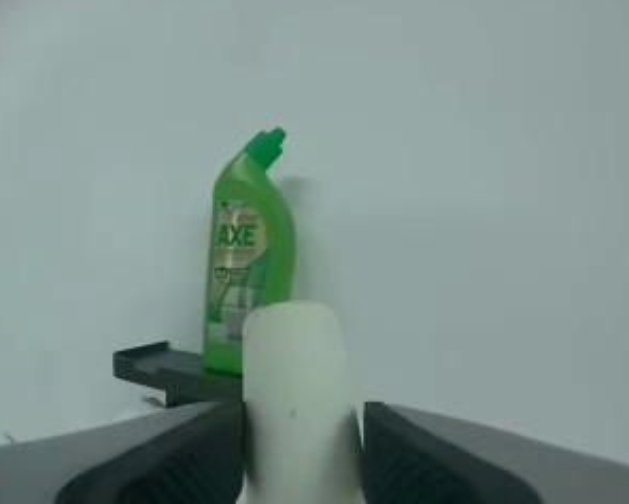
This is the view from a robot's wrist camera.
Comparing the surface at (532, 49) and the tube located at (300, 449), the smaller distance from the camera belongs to the tube located at (300, 449).
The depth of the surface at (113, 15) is 455 mm.
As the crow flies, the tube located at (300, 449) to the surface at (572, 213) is 335 mm.
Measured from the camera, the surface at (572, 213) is 275 mm away.
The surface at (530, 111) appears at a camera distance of 295 mm.
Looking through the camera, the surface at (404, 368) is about 293 mm away.
